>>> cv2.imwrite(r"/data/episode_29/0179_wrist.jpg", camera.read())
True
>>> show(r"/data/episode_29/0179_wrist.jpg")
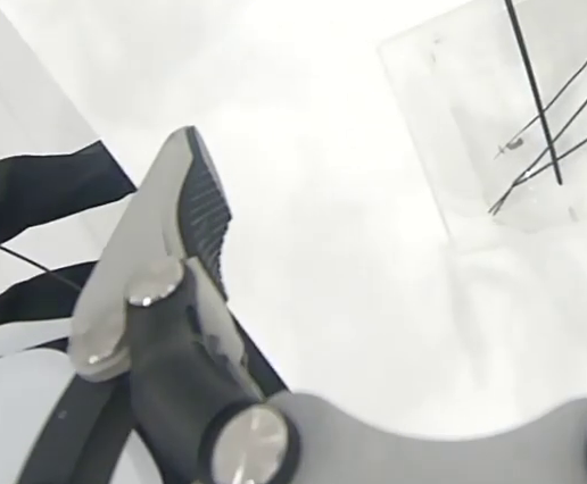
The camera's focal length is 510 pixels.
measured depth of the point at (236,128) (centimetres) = 30.6
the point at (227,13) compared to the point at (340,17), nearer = point at (340,17)
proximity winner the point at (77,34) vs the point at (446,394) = point at (446,394)
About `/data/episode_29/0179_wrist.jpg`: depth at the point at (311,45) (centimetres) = 25.6
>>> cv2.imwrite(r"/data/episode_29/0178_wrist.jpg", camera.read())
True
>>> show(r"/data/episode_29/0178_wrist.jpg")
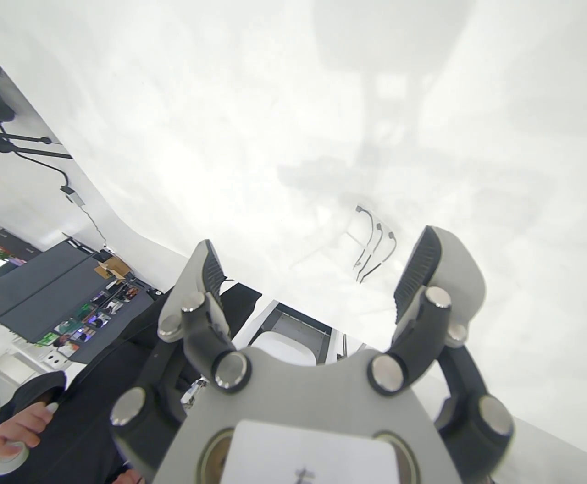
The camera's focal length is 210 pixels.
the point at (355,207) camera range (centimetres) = 17.8
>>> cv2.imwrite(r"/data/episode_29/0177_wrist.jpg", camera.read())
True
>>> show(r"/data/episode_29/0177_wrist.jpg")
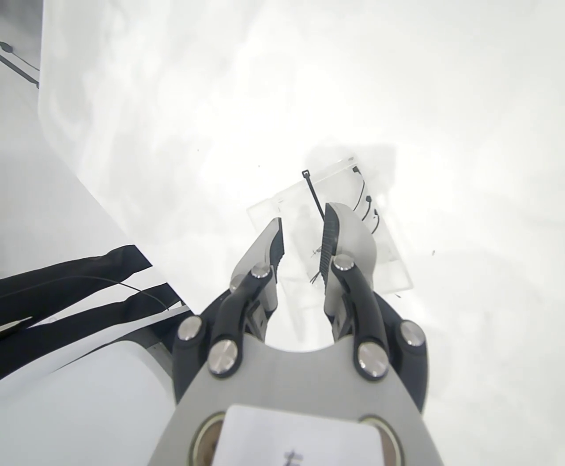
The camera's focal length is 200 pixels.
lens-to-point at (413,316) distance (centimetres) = 16.6
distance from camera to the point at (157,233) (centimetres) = 26.8
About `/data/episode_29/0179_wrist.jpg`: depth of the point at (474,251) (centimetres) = 24.1
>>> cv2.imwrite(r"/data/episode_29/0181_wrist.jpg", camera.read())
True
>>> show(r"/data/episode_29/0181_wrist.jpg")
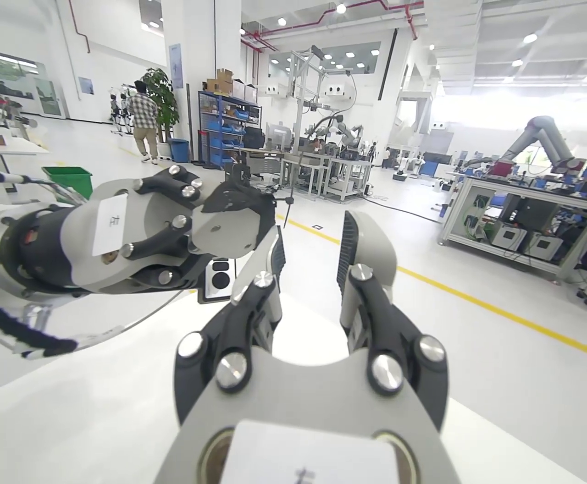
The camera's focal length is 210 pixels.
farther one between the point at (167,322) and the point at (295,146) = point at (295,146)
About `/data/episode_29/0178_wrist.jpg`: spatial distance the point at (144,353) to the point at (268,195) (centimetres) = 86.5
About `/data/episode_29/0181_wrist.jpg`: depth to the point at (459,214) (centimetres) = 267.9
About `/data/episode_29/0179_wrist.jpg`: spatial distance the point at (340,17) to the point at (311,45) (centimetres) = 2.3
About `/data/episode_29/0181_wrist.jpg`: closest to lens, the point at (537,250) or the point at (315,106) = point at (537,250)
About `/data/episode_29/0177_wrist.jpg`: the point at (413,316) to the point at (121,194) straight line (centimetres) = 38.3
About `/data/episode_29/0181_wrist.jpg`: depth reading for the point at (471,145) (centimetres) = 574.1
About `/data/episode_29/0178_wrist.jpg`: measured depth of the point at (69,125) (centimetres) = 27.0
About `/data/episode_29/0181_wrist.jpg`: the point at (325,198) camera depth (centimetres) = 409.8
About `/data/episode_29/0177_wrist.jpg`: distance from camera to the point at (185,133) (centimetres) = 21.6
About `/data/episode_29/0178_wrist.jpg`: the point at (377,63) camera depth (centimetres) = 11.0
